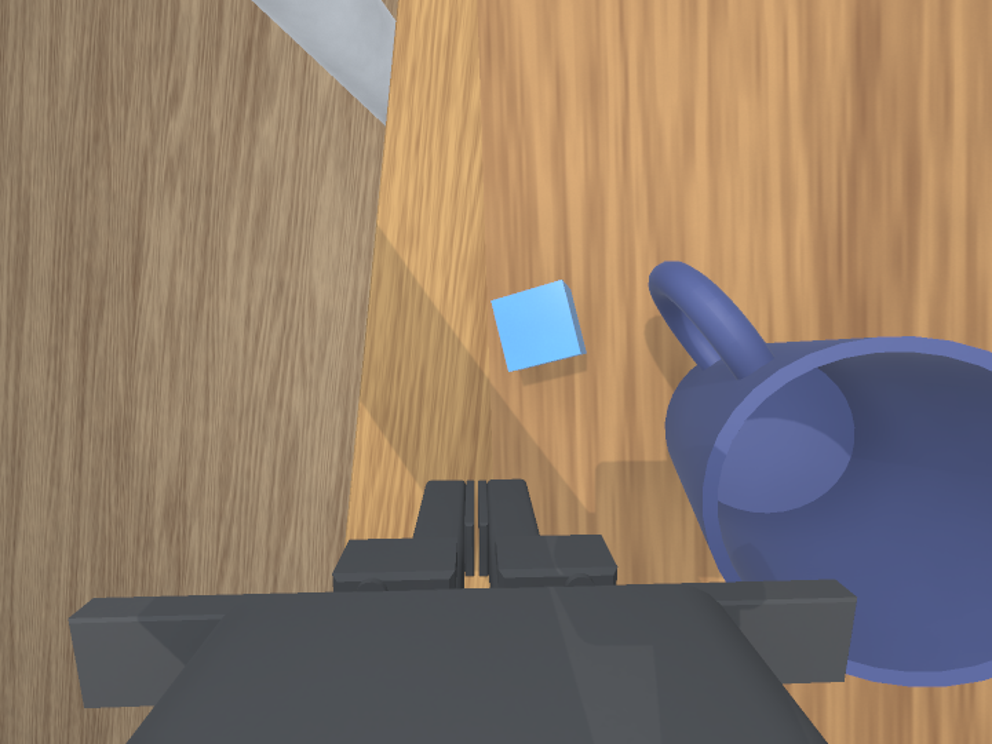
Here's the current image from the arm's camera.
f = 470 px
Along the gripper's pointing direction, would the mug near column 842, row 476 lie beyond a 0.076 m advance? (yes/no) no
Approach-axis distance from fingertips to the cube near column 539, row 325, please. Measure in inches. 2.1 in
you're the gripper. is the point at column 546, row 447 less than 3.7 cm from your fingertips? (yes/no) no
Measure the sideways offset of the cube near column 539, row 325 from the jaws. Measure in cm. right 2.4 cm
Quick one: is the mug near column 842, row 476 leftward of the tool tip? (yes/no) no
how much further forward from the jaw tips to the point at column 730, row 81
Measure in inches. 2.9 in
